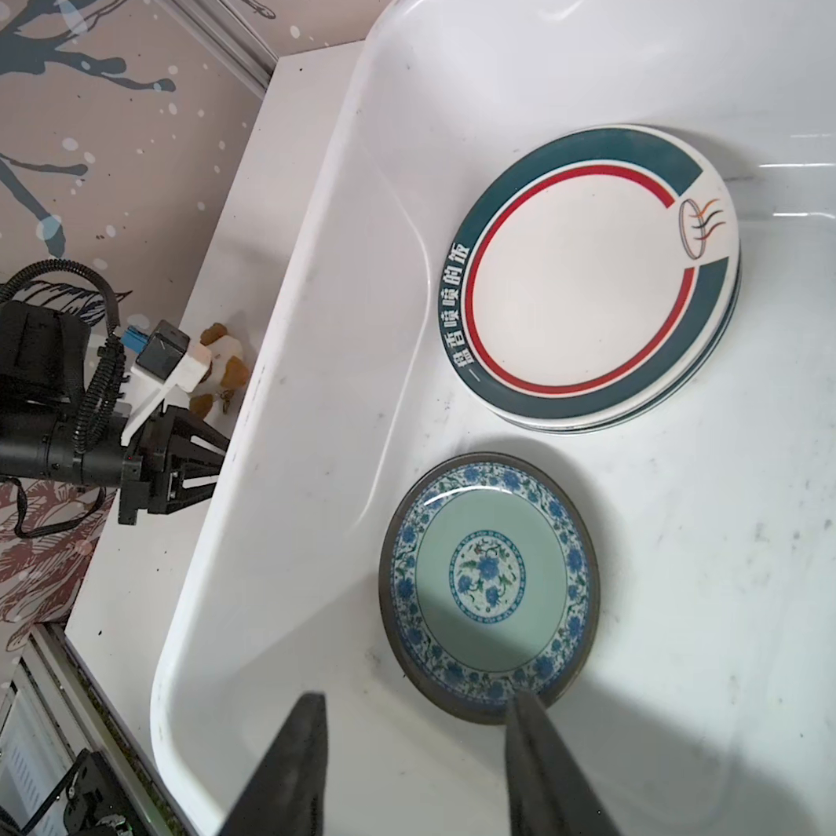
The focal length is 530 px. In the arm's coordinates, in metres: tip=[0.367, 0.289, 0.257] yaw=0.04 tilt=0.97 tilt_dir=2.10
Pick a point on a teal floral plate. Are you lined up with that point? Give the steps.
Teal floral plate: pixel (487, 583)
Going straight down, the gripper lands at: (668, 651)
Gap right in the picture ≈ -0.101 m
Gap up in the picture ≈ 0.036 m
Picture right, in the arm's axes = (cos(yaw), sin(yaw)) = (cos(0.04), sin(0.04)) = (0.999, 0.040)
Picture up, in the arm's axes = (-sin(yaw), cos(yaw)) = (-0.040, 0.999)
Move = gap right × picture right + gap up × picture up = -0.101 × (0.999, 0.040) + 0.036 × (-0.040, 0.999) = (-0.102, 0.032) m
New position = tip + move = (0.367, 0.289) + (-0.102, 0.032) = (0.265, 0.321) m
Length of the move = √((-0.102)² + 0.032²) = 0.107 m
Lined up (within 0.02 m)? 0.107 ≥ 0.02, so no
